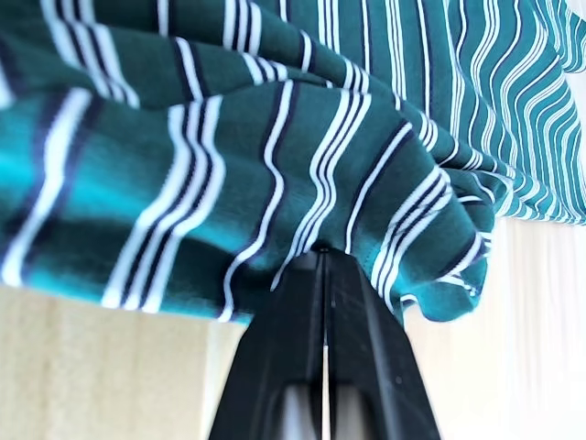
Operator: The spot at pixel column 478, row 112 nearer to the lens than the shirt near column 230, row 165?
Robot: no
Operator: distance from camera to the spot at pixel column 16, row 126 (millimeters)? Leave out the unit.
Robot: 61
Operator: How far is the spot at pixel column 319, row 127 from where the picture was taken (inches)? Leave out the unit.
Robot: 3.4
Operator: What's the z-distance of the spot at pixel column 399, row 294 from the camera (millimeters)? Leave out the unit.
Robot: 112
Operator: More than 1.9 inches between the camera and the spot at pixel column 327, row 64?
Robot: yes
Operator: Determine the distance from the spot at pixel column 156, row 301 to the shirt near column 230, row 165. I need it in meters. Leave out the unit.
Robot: 0.042
